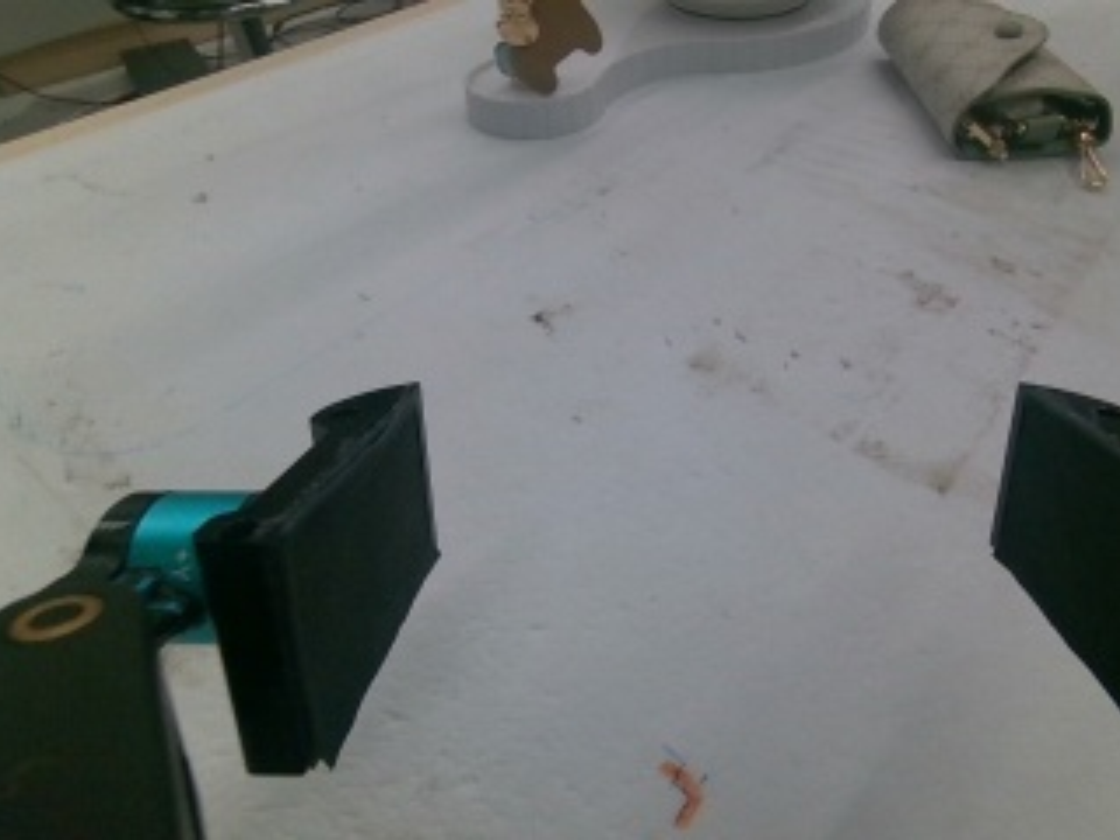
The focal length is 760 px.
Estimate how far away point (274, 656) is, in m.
0.069
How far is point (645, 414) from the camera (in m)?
0.195
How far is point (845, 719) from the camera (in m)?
0.139
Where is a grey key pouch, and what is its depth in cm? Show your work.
Position in the image: (1006, 96)
Opposite edges: (900, 72), (1098, 91)
Apparent size = √((1098 − 900)² + (91 − 72)²) = 199 px
Real size ≈ 7.7 cm
Depth = focal length × real size / apparent size = 760 × 7.7 / 199 = 29.4 cm
